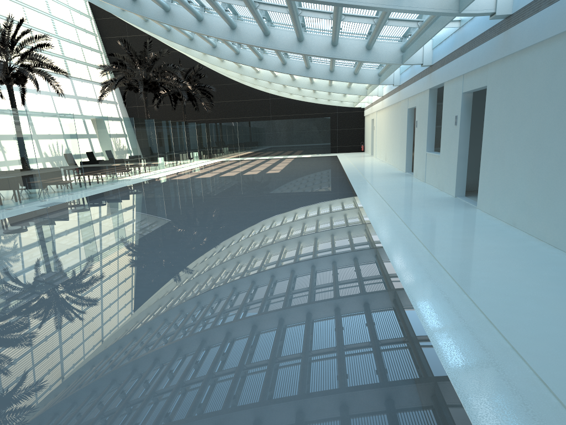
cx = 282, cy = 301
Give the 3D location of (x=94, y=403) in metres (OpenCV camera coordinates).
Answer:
(-1.25, 0.67, 3.19)

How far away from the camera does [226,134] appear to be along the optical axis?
121 feet

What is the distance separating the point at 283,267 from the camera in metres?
6.25

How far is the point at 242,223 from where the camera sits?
956 cm

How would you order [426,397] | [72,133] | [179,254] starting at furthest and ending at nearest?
[72,133]
[179,254]
[426,397]

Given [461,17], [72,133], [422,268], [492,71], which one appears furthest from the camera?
[72,133]

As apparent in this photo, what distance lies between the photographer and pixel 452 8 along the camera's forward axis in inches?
304

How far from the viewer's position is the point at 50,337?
4.33 meters

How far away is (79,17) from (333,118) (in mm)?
19408

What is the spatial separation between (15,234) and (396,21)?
363 inches

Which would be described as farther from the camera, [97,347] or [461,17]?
[461,17]

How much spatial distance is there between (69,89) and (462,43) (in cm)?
2732

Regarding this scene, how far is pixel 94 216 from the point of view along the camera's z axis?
37.4 feet

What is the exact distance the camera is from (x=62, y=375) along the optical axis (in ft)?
11.8

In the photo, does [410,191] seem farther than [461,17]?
Yes

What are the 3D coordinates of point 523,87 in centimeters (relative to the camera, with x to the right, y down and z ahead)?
(365, -326, 733)

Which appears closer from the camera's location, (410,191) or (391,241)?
(391,241)

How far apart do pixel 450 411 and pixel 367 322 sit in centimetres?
150

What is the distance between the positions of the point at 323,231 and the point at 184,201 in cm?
622

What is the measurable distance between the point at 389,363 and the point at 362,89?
79.9 ft

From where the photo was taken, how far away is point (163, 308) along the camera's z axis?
4.92m

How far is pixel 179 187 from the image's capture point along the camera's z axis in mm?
17440

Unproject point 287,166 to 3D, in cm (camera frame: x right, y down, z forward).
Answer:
(22, -736, 2611)
